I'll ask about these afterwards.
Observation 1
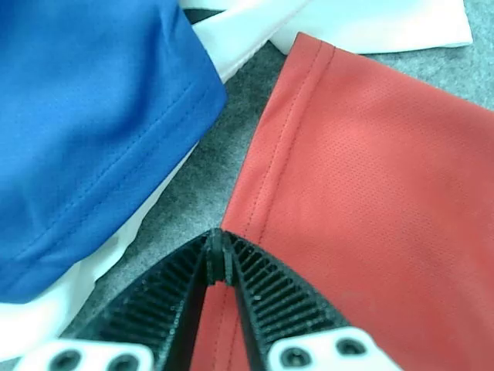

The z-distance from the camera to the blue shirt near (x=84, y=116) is one hundred nine millimetres.
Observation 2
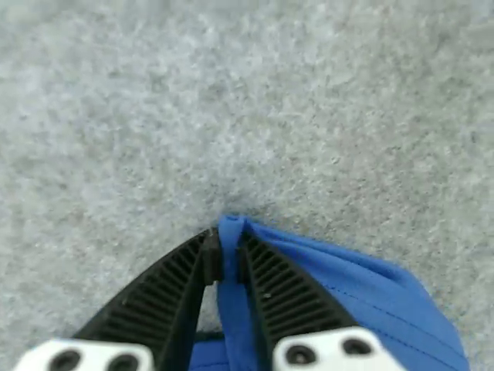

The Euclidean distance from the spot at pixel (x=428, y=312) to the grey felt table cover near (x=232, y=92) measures one hundred five millimetres.
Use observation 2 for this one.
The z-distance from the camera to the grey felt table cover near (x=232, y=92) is one hundred six millimetres.
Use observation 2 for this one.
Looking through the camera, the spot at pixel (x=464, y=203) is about one hundred thirty-one millimetres away.
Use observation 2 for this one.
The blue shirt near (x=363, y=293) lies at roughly one hundred twenty-four millimetres from the camera.
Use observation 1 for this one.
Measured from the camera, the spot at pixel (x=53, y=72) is one hundred eight millimetres away.
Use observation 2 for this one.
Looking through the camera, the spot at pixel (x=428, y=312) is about one hundred twenty-nine millimetres away.
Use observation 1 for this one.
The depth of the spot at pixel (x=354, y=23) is one hundred seventy-one millimetres.
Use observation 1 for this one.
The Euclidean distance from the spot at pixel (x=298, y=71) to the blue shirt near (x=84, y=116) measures ninety-one millimetres.
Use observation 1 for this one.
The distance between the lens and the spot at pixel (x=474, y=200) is one hundred fifty-one millimetres.
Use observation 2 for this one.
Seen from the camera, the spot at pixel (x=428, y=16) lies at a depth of one hundred six millimetres.
